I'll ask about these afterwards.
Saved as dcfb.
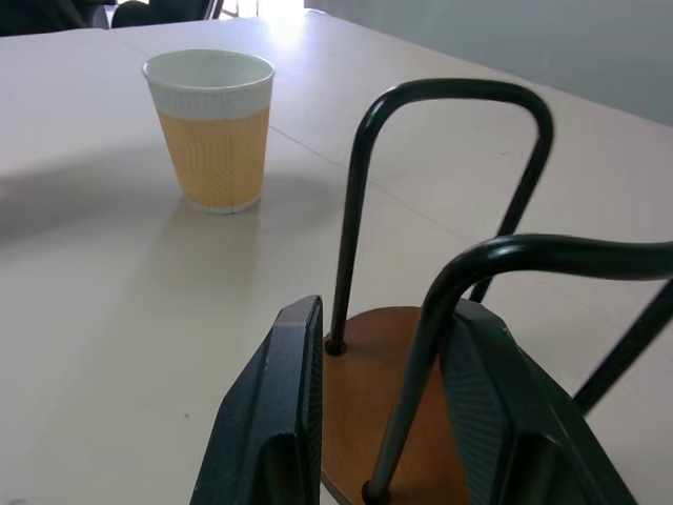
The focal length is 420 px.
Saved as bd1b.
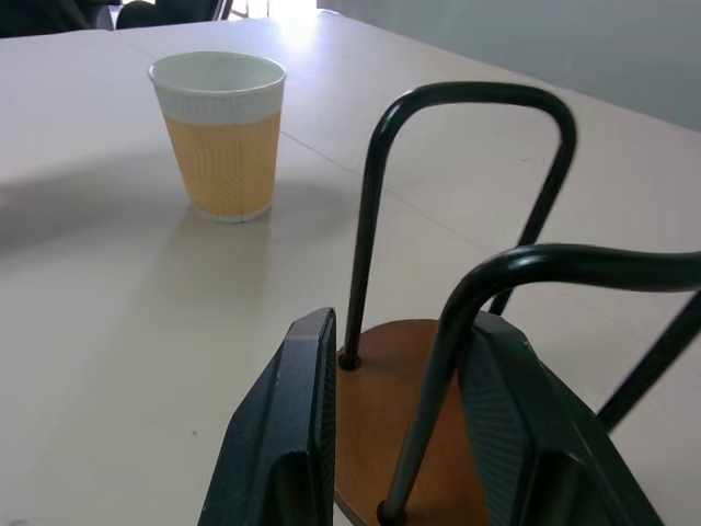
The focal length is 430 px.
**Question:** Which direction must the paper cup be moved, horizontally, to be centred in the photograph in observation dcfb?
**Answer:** Right

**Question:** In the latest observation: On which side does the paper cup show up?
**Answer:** Left

